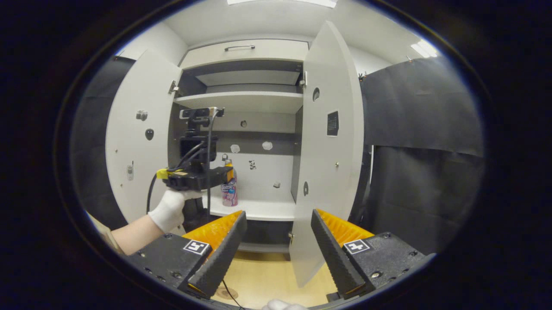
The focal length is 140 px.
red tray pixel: Can't see any red tray
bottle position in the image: column 230, row 192
